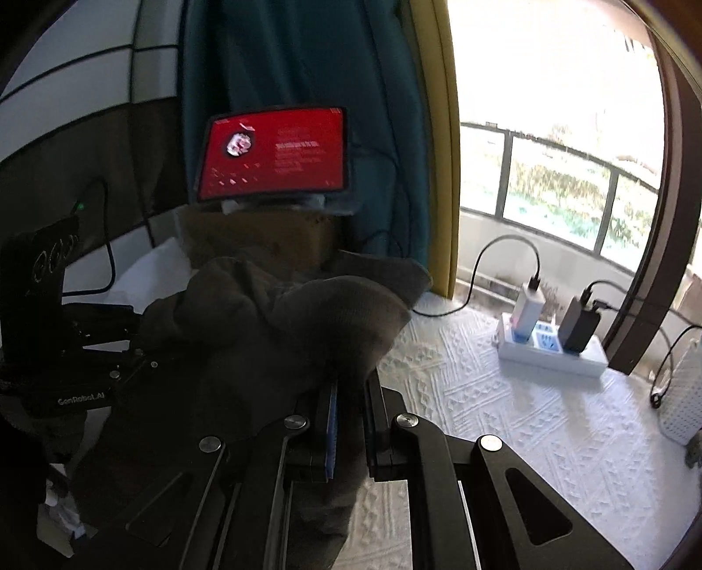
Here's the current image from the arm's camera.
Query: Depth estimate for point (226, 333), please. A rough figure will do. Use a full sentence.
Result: From the lens, point (226, 333) is about 5 inches away.
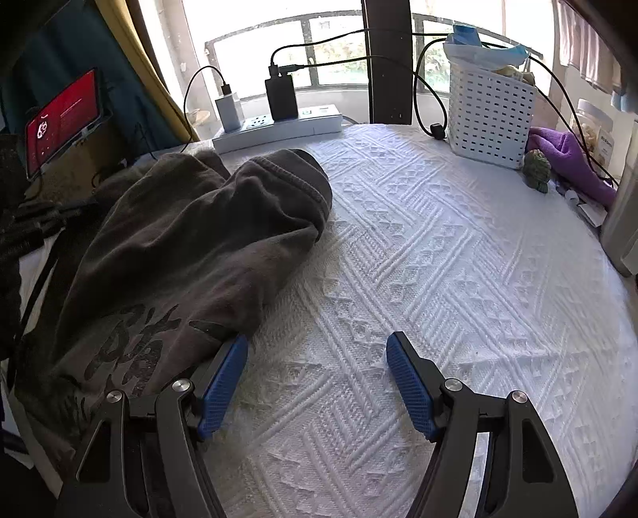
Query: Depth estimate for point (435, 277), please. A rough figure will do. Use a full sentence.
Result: From the lens, point (435, 277) is about 6 inches away.
